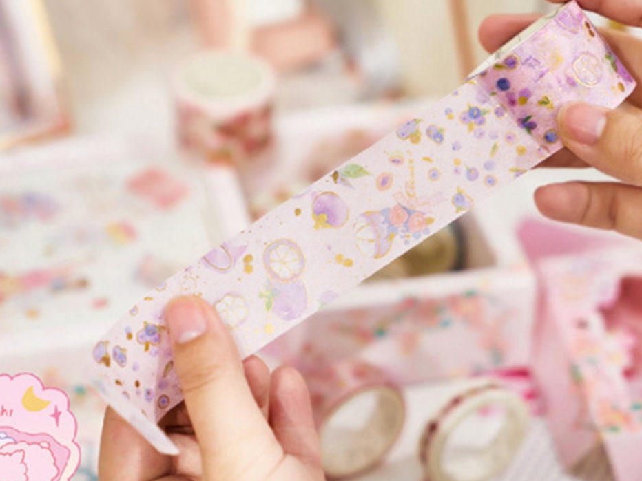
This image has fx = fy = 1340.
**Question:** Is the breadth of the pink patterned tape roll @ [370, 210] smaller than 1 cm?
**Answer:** No.

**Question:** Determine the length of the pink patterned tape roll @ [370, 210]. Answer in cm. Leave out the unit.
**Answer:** 18.0

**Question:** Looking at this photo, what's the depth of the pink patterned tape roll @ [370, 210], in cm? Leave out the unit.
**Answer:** 39.3

